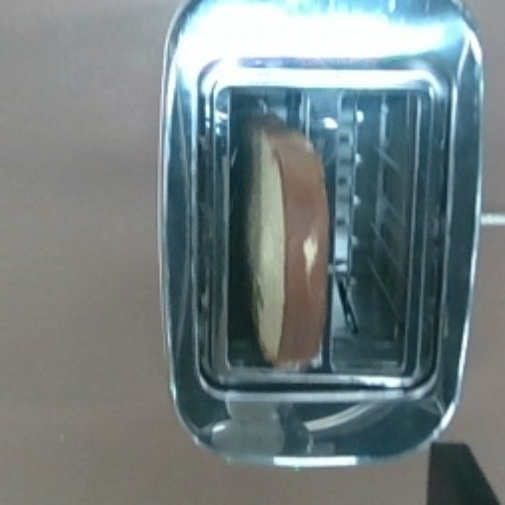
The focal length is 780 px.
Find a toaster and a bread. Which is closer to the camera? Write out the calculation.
Toaster: pixel (302, 424), depth ≈ 38.5 cm
Bread: pixel (284, 252), depth ≈ 32.2 cm
Comparison: 32.2 < 38.5
Answer: bread
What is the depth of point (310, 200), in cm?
31.9
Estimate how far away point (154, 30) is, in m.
0.531
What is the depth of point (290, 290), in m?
0.323
